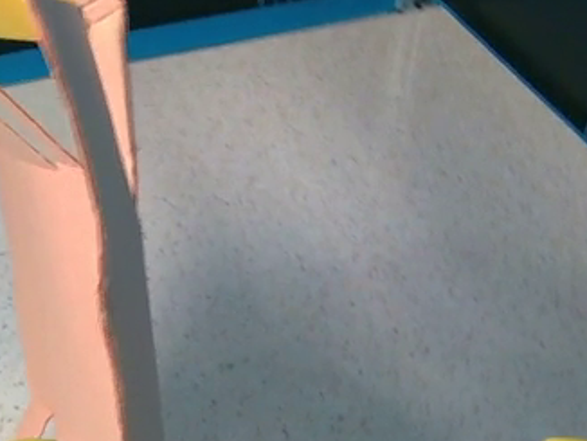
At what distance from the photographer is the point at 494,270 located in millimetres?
570

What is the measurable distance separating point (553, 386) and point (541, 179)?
0.730 ft

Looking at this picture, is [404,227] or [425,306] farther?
[404,227]

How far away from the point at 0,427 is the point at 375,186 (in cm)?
35.9

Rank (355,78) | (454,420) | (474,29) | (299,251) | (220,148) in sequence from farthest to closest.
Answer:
(474,29) → (355,78) → (220,148) → (299,251) → (454,420)

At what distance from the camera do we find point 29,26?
17.2 centimetres

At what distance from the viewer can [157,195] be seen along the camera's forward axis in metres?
0.617

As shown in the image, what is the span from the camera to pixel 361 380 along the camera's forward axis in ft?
1.627

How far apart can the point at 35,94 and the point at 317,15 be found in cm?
34.9

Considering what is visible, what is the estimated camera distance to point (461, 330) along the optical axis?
1.735ft

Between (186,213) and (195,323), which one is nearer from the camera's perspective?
(195,323)

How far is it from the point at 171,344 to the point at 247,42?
407mm

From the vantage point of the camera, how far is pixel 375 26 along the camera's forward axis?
0.828m

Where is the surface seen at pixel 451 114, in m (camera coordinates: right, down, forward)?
(0.160, -0.108, 0.715)

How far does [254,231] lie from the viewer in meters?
0.592

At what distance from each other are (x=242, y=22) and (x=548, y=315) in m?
0.495

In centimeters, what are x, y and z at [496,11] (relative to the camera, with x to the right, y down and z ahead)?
(23.3, -24.0, 80.7)

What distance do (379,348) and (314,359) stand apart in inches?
1.91

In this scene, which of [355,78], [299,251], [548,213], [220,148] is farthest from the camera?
[355,78]

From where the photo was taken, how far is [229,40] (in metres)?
0.807

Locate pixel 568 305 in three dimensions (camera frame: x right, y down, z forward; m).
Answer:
(0.214, 0.066, 0.549)

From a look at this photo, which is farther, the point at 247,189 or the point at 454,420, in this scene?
the point at 247,189

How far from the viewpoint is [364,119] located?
0.702 m
